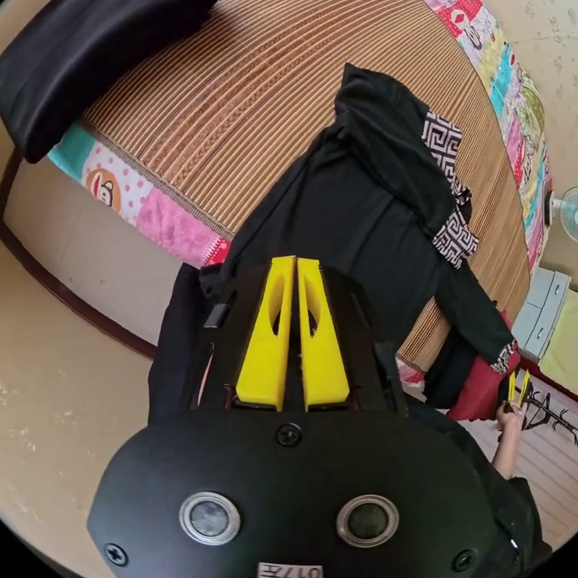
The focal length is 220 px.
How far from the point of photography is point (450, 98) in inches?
11.71

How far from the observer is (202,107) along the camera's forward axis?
21.2 cm

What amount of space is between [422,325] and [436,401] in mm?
322

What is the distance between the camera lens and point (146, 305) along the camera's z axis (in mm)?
908

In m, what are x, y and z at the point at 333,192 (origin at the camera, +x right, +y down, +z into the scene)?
(0.066, -0.143, 0.301)

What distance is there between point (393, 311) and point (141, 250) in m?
0.961

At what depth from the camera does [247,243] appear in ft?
0.911

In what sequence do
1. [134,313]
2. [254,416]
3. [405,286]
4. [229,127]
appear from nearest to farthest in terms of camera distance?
1. [254,416]
2. [229,127]
3. [405,286]
4. [134,313]

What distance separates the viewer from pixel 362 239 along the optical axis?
0.339 m

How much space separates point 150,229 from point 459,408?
90.2 cm

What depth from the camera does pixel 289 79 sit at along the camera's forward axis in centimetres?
22.6

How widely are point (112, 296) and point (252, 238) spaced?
0.975m

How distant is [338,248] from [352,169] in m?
0.127

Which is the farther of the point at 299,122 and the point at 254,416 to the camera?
the point at 299,122

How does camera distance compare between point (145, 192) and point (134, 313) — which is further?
point (134, 313)

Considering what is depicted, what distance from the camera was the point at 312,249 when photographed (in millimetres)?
319

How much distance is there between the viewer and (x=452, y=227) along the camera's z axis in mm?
380

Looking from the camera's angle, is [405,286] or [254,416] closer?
[254,416]

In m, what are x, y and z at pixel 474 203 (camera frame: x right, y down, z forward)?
(0.522, -0.225, 0.444)

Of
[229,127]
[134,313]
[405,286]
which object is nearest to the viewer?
[229,127]

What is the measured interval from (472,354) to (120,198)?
2.918 feet

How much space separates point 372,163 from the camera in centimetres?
28.9

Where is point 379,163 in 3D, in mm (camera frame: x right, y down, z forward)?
(145, -198, 295)
